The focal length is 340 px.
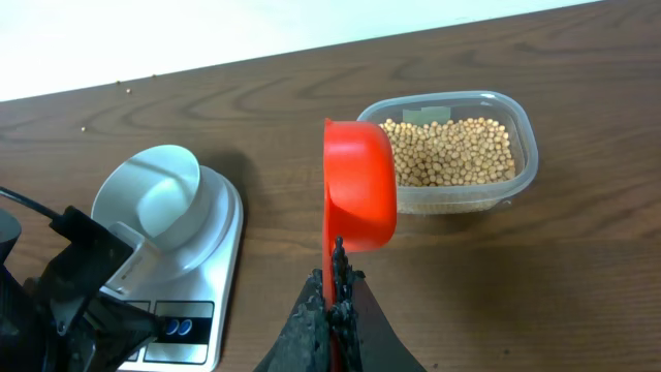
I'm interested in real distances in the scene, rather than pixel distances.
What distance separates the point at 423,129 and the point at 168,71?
47.3cm

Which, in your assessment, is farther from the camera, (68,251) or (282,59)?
(282,59)

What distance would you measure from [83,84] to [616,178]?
820 mm

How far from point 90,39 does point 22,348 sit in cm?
51.9

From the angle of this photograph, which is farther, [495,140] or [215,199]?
[215,199]

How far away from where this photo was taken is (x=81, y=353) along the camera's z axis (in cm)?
22.2

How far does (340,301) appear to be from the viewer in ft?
0.259

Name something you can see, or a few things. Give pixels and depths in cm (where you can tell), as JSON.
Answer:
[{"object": "red scoop", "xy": [359, 196]}, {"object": "tan beans", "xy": [448, 150], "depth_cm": 32.4}, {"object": "clear tub", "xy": [522, 164]}]

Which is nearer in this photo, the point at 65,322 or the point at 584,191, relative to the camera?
the point at 65,322

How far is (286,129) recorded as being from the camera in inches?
18.10

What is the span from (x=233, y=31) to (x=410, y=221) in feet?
1.323

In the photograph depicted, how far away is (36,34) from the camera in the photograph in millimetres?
541

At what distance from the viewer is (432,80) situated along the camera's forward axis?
1.486 ft

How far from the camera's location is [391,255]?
0.335 metres

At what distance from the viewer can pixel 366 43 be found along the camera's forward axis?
0.523m

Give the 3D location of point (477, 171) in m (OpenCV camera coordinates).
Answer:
(0.139, -0.012, 0.309)

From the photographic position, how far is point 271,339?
1.039 feet

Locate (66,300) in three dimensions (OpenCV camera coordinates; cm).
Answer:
(-18.0, 8.0, 22.9)
